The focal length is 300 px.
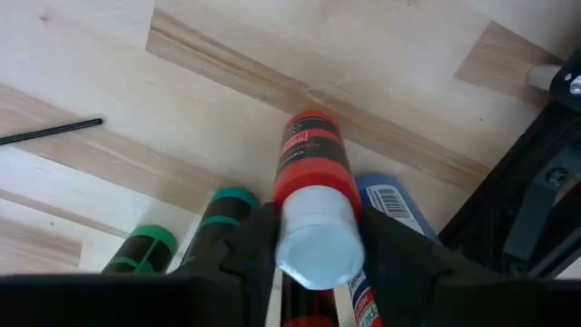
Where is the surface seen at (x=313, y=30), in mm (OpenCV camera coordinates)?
(11, -68, 149)

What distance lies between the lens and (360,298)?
0.131m

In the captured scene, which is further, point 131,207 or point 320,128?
point 131,207

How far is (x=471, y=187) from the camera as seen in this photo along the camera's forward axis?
18.7 centimetres

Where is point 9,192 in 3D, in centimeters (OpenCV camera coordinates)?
(-18.8, 1.8, 19.3)

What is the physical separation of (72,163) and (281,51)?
0.488 ft

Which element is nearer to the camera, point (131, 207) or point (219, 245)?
point (219, 245)

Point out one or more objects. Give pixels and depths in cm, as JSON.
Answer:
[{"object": "red paint bottle", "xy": [312, 196], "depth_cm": 9.3}]

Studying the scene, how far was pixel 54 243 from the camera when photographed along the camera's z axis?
0.212m

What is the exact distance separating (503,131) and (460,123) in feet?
0.087

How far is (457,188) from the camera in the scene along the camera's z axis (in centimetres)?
18.8

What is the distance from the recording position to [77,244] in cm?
21.3

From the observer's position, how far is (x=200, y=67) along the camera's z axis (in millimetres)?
158

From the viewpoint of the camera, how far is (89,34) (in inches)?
5.94

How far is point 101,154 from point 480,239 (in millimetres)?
235

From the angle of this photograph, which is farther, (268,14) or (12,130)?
(12,130)

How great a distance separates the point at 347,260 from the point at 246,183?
0.112 m

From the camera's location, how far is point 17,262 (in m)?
0.220
